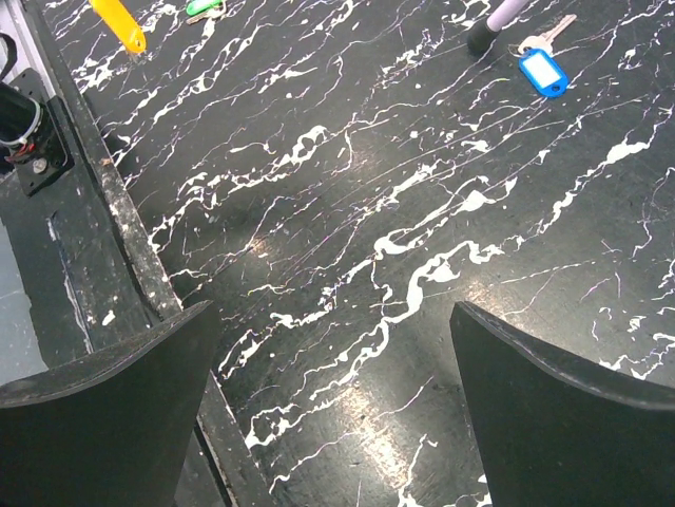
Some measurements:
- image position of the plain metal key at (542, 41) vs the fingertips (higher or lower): higher
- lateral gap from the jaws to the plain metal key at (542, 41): 17.1 cm right
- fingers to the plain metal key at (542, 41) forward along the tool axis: 27.5 cm
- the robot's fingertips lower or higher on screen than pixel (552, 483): higher
